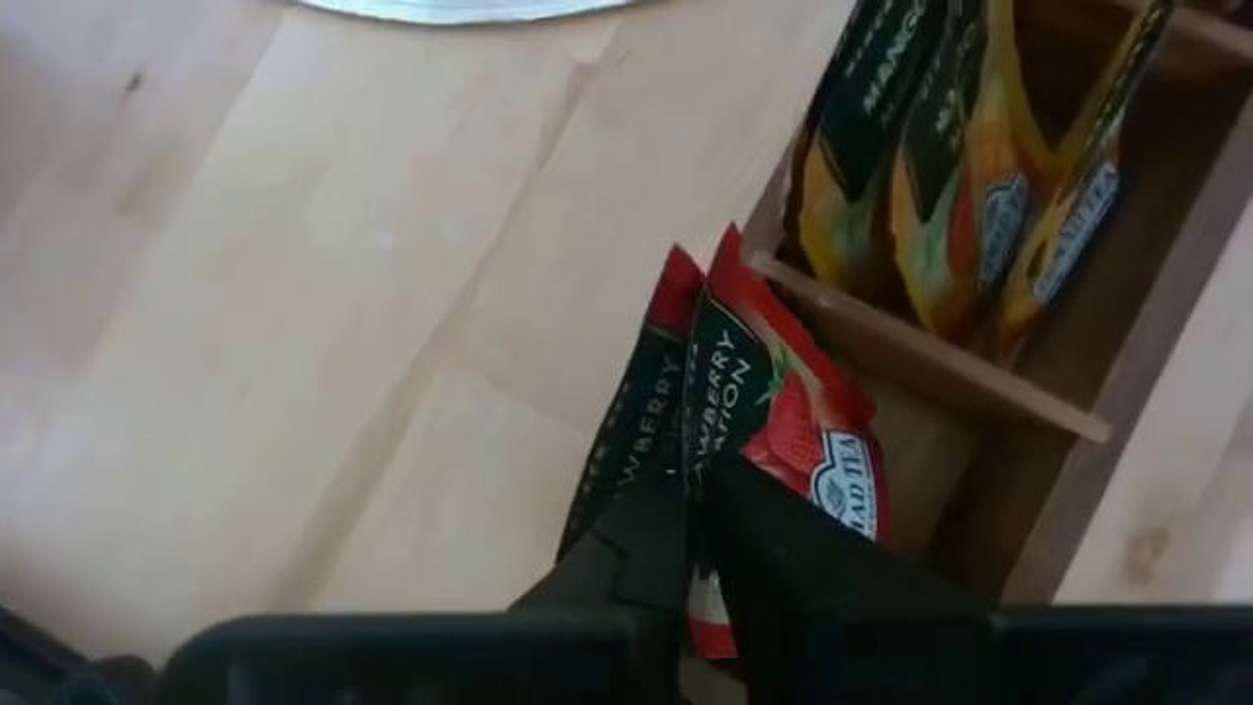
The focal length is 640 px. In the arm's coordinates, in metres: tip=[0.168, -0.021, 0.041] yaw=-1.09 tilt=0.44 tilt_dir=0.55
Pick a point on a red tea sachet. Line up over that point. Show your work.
Red tea sachet: at (795, 423)
Where the gripper would land: (680, 454)
Error right in the picture ~ 0.019 m
Error up in the picture ~ 0.008 m
Picture right, in the arm's axes = (cos(yaw), sin(yaw)) = (cos(-1.09), sin(-1.09)) = (0.462, -0.887)
Picture up, in the arm's axes = (-sin(yaw), cos(yaw)) = (0.887, 0.462)
Move = error right * picture right + error up * picture up = 0.019 * (0.462, -0.887) + 0.008 * (0.887, 0.462) = (0.016, -0.013) m
Goal = tip + move = (0.168, -0.021) + (0.016, -0.013) = (0.184, -0.034) m
Distance to move = sqrt(0.016**2 + (-0.013)**2) = 0.021 m
Lined up already (within 0.02 m)? 0.021 >= 0.02, so no
